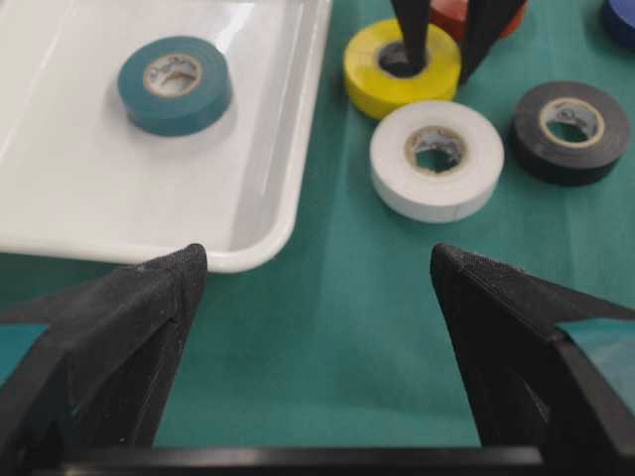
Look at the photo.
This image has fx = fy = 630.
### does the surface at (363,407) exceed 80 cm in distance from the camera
No

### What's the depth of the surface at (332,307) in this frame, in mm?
342

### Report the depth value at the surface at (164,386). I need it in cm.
13.6

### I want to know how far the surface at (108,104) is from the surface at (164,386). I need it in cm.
32.9

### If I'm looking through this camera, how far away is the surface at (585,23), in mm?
436

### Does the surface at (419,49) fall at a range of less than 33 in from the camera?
Yes

